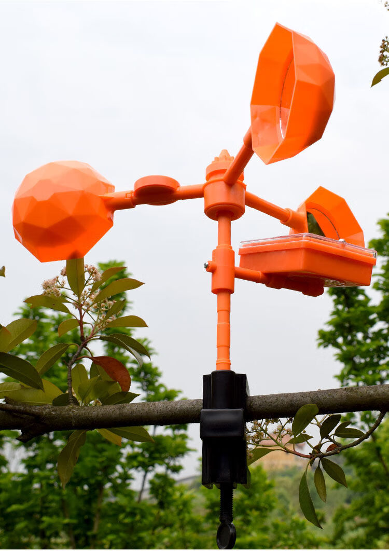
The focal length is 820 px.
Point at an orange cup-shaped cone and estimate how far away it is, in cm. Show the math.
Position in the image: (290, 96)
Opposite edges: (281, 160), (299, 34)
Span in the image = √((299 - 281)² + (160 - 34)²) = 127 px
Real span ≈ 9.8 cm
Depth = focal length · real span / span in the image = 820 · 9.8 / 127 = 63.3 cm
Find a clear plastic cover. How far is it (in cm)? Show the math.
Position in the image: (309, 238)
Opposite edges: (241, 241), (376, 252)
Span in the image = √((376 - 241)² + (252 - 241)²) = 135 px
Real span ≈ 12.0 cm
Depth = focal length · real span / span in the image = 820 · 12.0 / 135 = 72.9 cm
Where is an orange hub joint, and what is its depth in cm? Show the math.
Position in the image: (222, 190)
Opposite edges: (222, 150), (231, 219)
Span in the image = √((231 - 222)² + (219 - 150)²) = 70 px
Real span ≈ 6.2 cm
Depth = focal length · real span / span in the image = 820 · 6.2 / 70 = 72.6 cm
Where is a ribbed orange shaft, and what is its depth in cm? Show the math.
Position in the image: (223, 300)
Opposite edges: (222, 369), (224, 212)
Span in the image = √((224 - 222)² + (369 - 212)²) = 157 px
Real span ≈ 13.2 cm
Depth = focal length · real span / span in the image = 820 · 13.2 / 157 = 68.9 cm
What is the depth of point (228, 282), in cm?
69.7
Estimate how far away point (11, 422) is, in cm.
68.5
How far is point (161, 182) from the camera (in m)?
0.741
